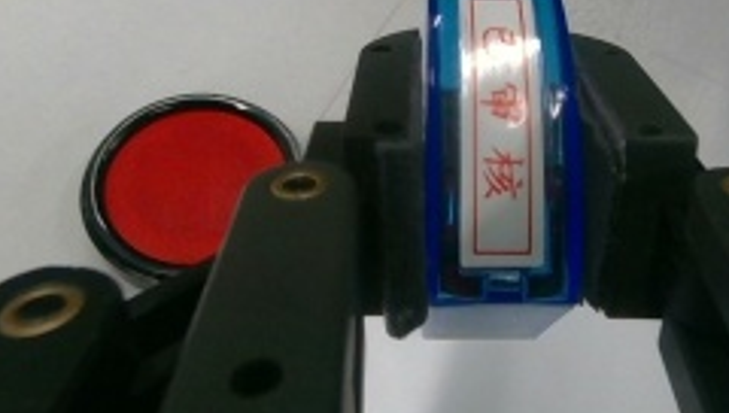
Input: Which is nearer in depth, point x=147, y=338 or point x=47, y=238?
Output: point x=147, y=338
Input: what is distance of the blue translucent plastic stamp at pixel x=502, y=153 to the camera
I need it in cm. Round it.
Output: 9
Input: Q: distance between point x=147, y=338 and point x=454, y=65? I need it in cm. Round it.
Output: 6
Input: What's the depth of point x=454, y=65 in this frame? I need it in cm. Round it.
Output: 10
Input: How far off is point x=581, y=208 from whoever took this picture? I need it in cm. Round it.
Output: 9
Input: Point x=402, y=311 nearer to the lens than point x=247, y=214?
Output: No
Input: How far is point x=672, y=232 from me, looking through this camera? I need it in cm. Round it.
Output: 8
